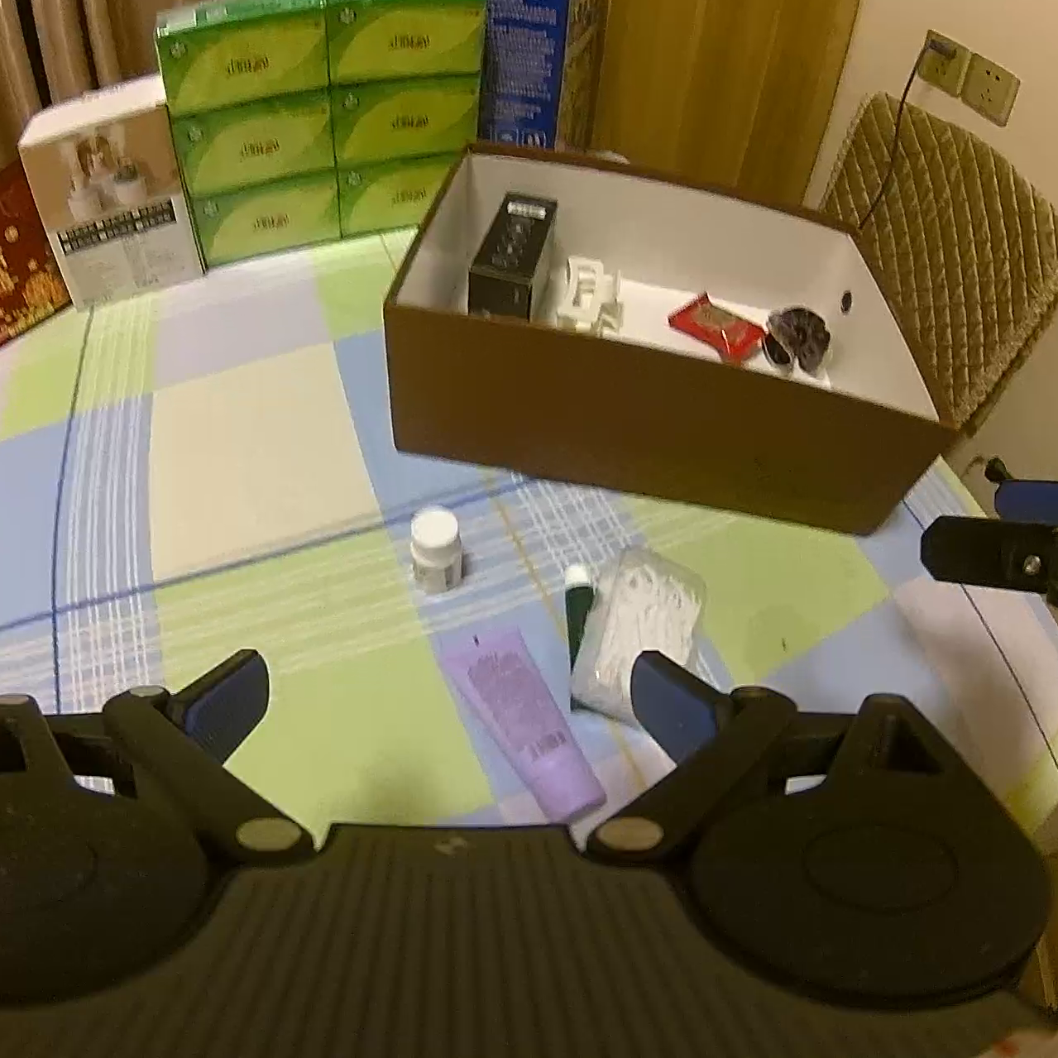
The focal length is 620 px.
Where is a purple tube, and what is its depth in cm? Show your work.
Position in the image: (493, 671)
Endpoints: (496, 742), (559, 709)
Apparent size = sqrt((559 - 496)^2 + (742 - 709)^2) = 71 px
Real size: about 3.4 cm
Depth = focal length * real size / apparent size = 620 * 3.4 / 71 = 29.7 cm
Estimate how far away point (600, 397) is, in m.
0.317
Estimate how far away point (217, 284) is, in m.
0.507
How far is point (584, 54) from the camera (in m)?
0.524
